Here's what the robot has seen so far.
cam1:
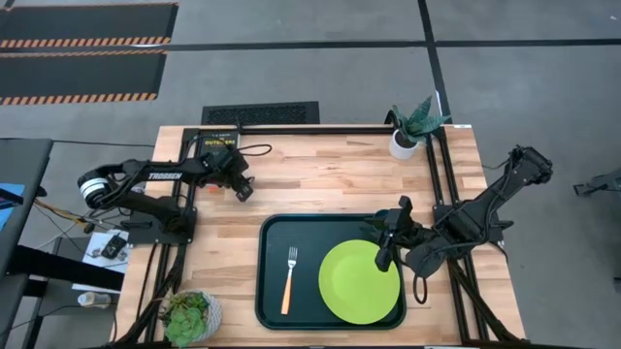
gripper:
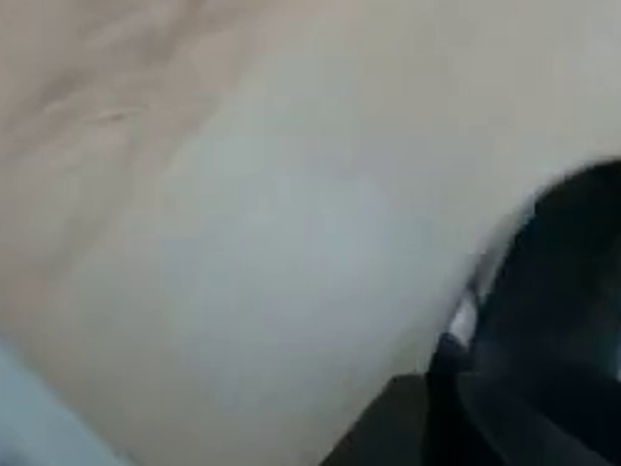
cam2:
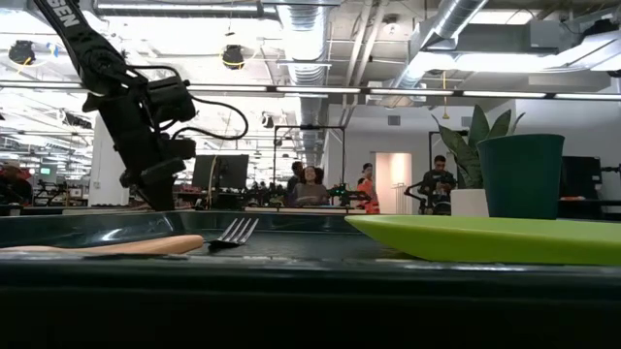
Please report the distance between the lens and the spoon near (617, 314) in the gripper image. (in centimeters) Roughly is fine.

11

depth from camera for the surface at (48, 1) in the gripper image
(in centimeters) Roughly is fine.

13

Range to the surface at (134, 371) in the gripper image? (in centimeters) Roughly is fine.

12

